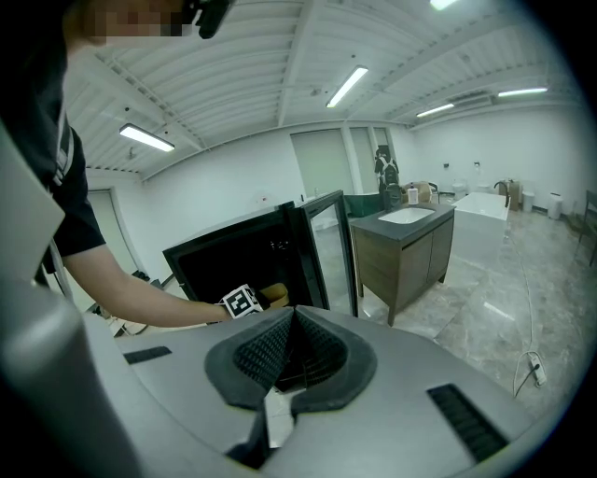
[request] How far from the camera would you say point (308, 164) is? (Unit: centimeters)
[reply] 344
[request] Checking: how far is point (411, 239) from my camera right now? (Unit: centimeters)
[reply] 66
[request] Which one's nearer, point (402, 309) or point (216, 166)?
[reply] point (402, 309)
